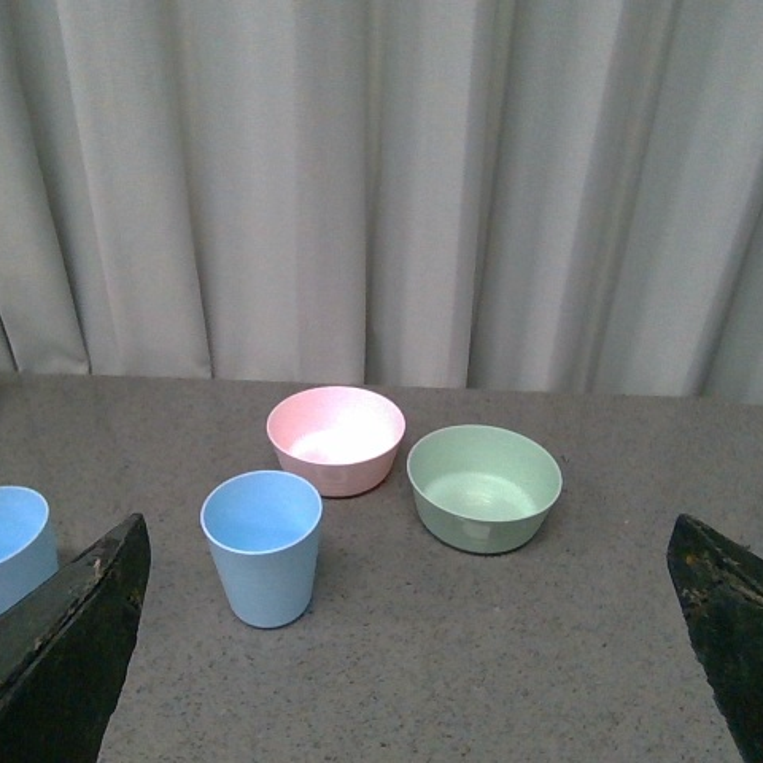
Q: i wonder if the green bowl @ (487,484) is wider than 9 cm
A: Yes.
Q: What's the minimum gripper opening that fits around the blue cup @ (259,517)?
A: Approximately 6.5 cm.
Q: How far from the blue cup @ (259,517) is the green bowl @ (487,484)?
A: Approximately 20.9 cm.
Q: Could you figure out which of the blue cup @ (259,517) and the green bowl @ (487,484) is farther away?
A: The green bowl.
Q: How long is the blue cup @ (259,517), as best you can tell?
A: Approximately 10.2 cm.
